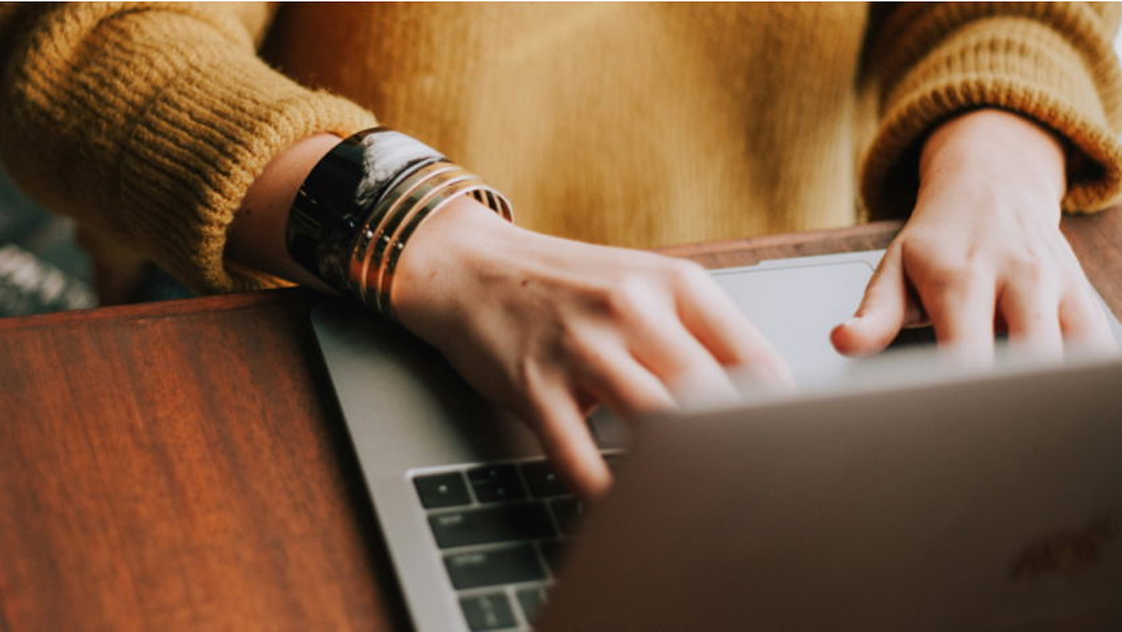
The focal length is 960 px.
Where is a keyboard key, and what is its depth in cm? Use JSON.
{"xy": [491, 525], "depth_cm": 28.6}
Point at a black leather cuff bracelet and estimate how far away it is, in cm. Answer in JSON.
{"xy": [374, 209], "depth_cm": 34.6}
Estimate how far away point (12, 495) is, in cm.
28.2
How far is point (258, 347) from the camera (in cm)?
33.6
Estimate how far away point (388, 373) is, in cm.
33.2
